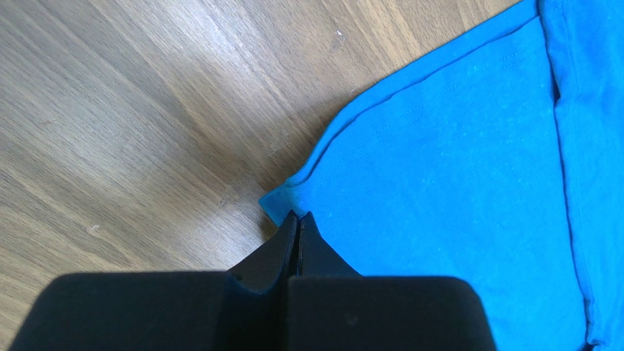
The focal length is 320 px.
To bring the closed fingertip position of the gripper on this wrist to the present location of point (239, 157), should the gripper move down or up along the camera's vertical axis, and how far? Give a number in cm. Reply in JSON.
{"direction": "up", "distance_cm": 3.0}

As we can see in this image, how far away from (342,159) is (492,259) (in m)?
0.166

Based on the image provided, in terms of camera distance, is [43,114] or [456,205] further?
[456,205]

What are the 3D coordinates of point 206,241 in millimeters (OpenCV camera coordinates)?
(-58, 33, 173)

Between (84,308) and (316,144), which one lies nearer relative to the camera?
(84,308)

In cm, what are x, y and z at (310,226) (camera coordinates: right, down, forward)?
(-0.1, 1.8, 12.0)

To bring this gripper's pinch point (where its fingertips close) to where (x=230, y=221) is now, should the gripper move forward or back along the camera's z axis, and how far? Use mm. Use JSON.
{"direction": "forward", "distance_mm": 25}

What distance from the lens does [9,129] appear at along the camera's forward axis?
5.12 inches

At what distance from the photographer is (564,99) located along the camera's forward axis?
0.740 feet

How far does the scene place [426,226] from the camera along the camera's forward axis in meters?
0.222

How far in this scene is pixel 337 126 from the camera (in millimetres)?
178

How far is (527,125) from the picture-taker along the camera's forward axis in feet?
0.740

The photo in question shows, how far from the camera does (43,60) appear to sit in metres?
0.127

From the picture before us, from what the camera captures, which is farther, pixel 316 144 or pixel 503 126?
pixel 503 126

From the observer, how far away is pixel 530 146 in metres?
0.232

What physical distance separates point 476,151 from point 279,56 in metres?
0.149

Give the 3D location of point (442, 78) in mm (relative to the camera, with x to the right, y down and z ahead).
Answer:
(78, -61, 190)

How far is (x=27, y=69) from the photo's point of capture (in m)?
0.127

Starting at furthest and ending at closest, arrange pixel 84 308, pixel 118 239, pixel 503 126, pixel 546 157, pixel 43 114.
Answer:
pixel 546 157, pixel 503 126, pixel 118 239, pixel 43 114, pixel 84 308

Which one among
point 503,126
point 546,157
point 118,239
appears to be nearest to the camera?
point 118,239

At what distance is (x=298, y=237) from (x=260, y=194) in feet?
0.222

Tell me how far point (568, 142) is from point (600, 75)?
0.050 m

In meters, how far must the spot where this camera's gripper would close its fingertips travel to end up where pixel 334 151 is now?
0.051

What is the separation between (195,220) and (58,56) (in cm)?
9.2

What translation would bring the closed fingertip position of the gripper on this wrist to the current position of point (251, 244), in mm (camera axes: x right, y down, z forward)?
(-30, 19, 34)

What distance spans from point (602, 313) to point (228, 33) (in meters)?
0.439

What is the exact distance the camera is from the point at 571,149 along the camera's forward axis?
0.244 metres
